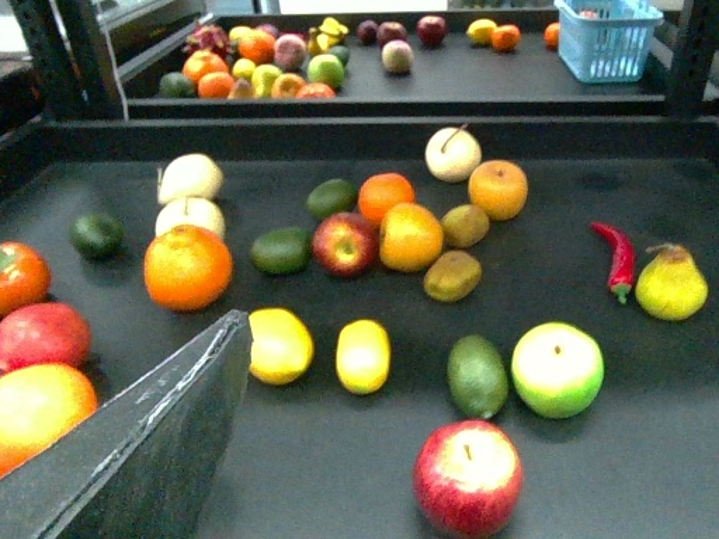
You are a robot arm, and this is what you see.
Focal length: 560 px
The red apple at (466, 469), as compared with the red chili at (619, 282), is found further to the left in the image.
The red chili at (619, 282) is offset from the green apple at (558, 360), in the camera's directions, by 10.5 cm to the right, 5.3 cm up and 14.8 cm forward.
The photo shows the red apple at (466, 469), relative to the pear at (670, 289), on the left.
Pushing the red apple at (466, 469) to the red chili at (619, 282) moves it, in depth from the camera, farther
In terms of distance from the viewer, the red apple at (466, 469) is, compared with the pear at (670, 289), closer.
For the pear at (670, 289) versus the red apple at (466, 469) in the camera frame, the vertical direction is up.
